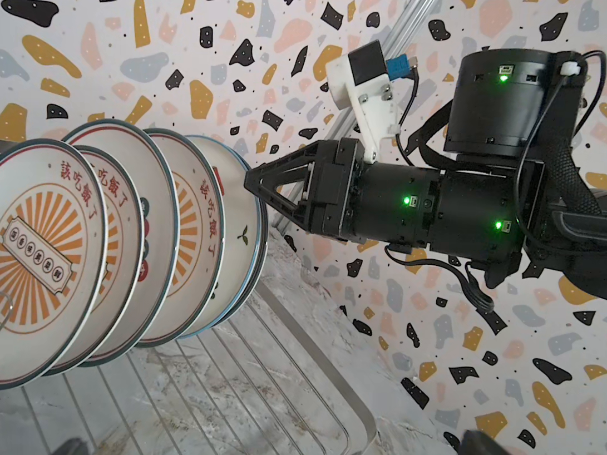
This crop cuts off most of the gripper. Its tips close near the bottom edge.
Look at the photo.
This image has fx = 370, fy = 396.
Relative to the gripper, the dish rack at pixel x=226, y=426 is on the left.
The plate at pixel x=29, y=216 lies roughly 29.2 cm from the fingertips.
The dish rack lies ahead of the gripper tips, along the gripper axis, by 20.7 cm.
